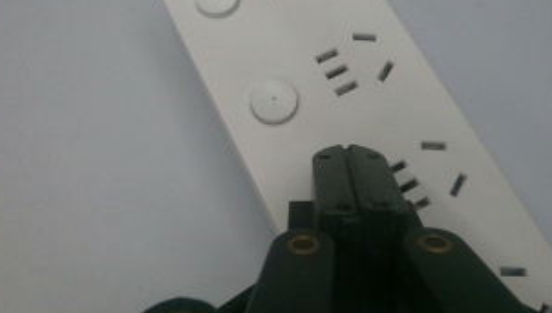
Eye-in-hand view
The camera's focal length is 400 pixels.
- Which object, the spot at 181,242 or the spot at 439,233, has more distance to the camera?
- the spot at 181,242
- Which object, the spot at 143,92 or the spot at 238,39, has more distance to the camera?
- the spot at 143,92
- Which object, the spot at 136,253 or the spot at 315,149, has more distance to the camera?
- the spot at 136,253
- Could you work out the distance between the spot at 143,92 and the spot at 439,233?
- about 0.125 meters
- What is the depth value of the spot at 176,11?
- about 0.131 meters
